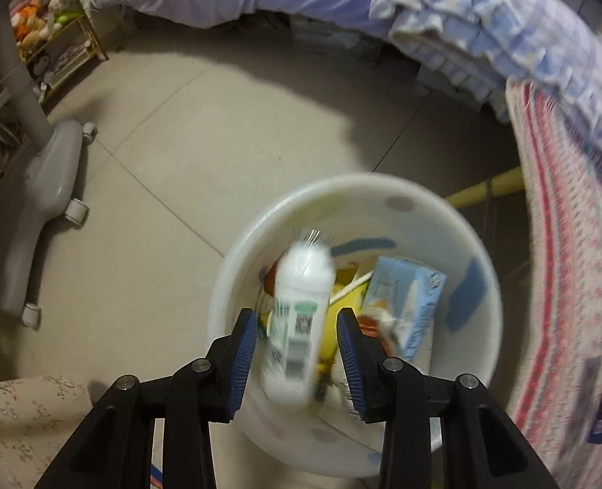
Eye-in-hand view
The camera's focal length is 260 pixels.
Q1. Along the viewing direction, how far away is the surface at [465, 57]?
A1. 0.248 m from the camera.

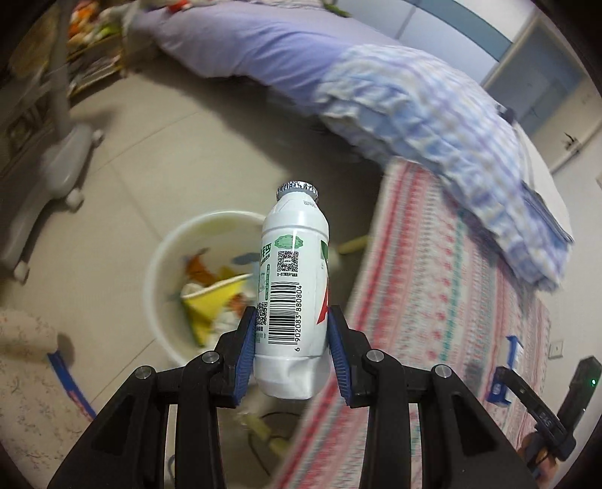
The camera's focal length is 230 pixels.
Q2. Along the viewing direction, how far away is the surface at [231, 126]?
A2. 0.733 m from the camera.

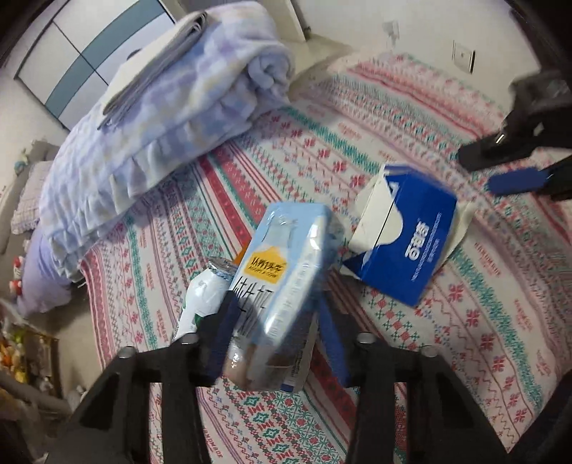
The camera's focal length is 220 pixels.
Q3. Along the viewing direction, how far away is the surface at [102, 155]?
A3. 0.232 m from the camera.

